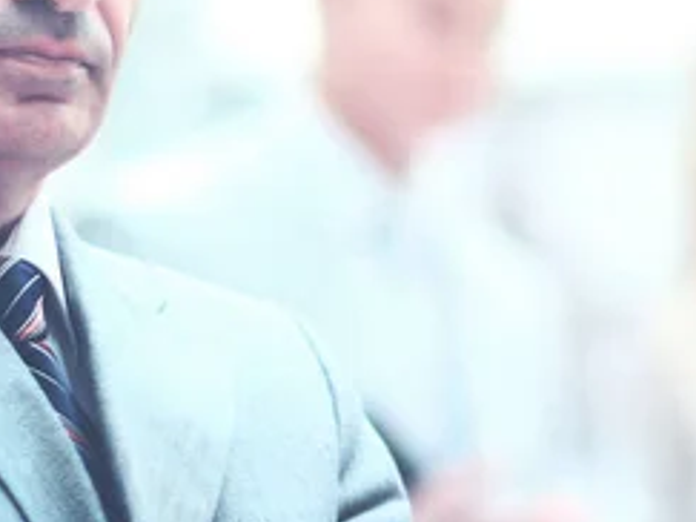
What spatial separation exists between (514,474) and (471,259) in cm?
31

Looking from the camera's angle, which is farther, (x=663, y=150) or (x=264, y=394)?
(x=663, y=150)

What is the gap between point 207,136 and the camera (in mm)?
5944

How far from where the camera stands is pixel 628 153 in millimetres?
6014

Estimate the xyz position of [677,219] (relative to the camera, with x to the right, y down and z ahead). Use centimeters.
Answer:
(46, -6, 598)

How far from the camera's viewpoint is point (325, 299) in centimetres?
575

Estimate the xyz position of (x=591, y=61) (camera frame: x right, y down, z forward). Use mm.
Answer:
(342, -280, 6013)

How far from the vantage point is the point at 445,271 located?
19.2 ft

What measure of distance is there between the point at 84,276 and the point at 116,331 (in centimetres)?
6

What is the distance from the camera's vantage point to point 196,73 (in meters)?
6.00

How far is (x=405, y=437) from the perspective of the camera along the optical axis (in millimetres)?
5724

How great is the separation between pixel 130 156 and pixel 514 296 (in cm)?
57

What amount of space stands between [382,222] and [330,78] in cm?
24

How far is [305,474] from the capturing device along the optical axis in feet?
9.01

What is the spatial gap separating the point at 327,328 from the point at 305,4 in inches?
19.6

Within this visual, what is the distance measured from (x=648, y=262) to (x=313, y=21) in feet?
1.90

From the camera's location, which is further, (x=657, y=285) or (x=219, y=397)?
(x=657, y=285)

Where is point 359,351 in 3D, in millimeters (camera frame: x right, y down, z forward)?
(15, 120, 5713)

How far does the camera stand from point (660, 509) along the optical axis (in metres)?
5.95

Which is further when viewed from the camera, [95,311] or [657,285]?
[657,285]

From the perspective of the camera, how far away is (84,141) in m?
2.57
